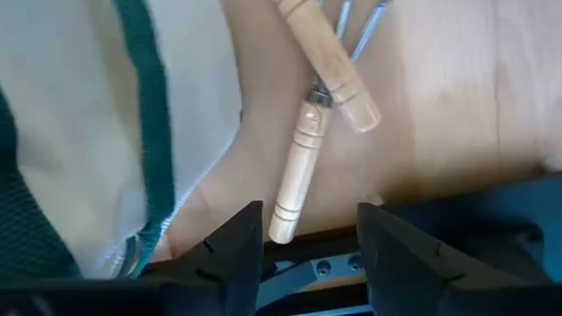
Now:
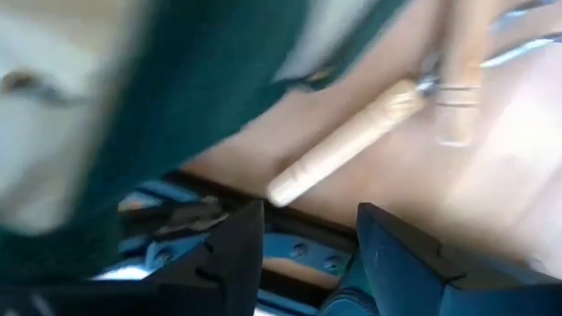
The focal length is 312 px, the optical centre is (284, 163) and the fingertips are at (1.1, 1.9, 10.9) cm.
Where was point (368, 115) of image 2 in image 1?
[297, 142]
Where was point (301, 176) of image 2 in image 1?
[283, 213]
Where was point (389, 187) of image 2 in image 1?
[364, 176]
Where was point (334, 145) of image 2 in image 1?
[290, 177]
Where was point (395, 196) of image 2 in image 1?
[376, 180]
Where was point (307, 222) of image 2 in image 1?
[319, 240]
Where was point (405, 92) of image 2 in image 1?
[309, 110]
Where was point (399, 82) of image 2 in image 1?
[302, 103]
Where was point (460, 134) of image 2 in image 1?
[368, 117]
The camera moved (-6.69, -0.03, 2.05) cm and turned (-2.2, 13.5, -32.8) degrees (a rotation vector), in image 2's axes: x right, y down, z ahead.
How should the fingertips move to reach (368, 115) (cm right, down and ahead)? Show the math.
Same point in image 1: (297, 142)
Lens distortion: small
With the camera's turn undone = (297, 142) rotated by (2.2, -13.5, 32.8) degrees = (240, 120)
Shift in x = 240 - 368 = -128 px
Pixels from centre = 240 - 284 = -44 px
Depth = (focal length * move right - pixels from centre * move ahead) / shift = (312 * (-6.69) - (-44) * 2.05) / (-128) = (-2087.28 - (-90.2)) / (-128) = -1997.08 / (-128) = 15.6 cm
Right of the camera = (x - centre x) * depth / focal length = (368 - 284) * 15.6 / 312 = 4.2 cm
Down from the camera = (y - centre y) * depth / focal length = (115 - 163) * 15.6 / 312 = -2.4 cm
From the fingertips = (right, down, depth) - fingertips = (4.2, -2.4, 15.6) - (1.1, 1.9, 10.9) = (3.1, -4.3, 4.7) cm
If I closed now, would that point be between the fingertips? no
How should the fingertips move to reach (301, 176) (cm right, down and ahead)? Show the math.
Same point in image 1: (283, 213)
Lens distortion: small
With the camera's turn undone = (283, 213) rotated by (2.2, -13.5, 32.8) degrees = (187, 173)
Shift in x = 187 - 301 = -114 px
Pixels from centre = 187 - 284 = -97 px
Depth = (focal length * move right - pixels from centre * move ahead) / shift = (312 * (-6.69) - (-97) * 2.05) / (-114) = (-2087.28 - (-198.85)) / (-114) = -1888.43 / (-114) = 16.6 cm
Right of the camera = (x - centre x) * depth / focal length = (301 - 284) * 16.6 / 312 = 0.9 cm
Down from the camera = (y - centre y) * depth / focal length = (176 - 163) * 16.6 / 312 = 0.7 cm
From the fingertips = (right, down, depth) - fingertips = (0.9, 0.7, 16.6) - (1.1, 1.9, 10.9) = (-0.2, -1.2, 5.7) cm
If I closed now, would that point be between the fingertips? no
